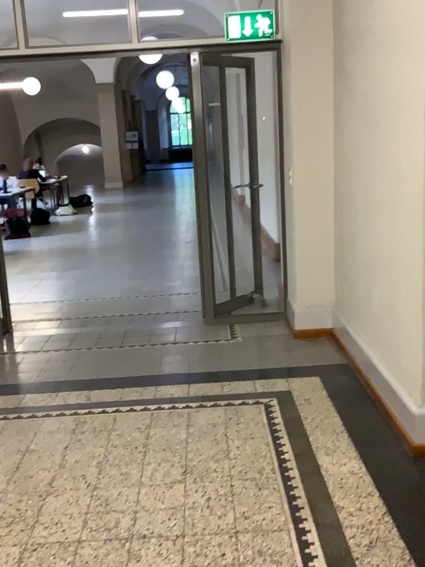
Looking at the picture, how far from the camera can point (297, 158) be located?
4816 mm

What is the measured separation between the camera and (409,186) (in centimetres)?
303

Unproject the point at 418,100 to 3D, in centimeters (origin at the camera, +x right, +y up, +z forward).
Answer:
(87, 77, 286)

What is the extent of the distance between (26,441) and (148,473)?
0.77 meters

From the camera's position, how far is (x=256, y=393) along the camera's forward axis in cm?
400

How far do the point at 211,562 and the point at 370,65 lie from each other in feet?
8.76

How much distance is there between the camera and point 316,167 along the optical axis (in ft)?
15.7

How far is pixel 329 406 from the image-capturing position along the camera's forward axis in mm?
3721

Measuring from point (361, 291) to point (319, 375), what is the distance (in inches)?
23.3

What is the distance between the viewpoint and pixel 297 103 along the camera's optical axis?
474cm

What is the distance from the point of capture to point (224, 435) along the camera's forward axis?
3.46 m

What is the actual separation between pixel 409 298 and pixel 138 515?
60.4 inches

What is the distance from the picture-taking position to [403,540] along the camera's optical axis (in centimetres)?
249

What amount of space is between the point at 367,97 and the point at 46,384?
2599 mm

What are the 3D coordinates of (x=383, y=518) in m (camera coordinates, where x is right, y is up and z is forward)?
(0.66, -0.90, 2.64)

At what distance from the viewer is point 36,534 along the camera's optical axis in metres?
2.68

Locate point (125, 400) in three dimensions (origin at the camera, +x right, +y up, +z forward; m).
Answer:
(-0.51, -0.69, 4.00)
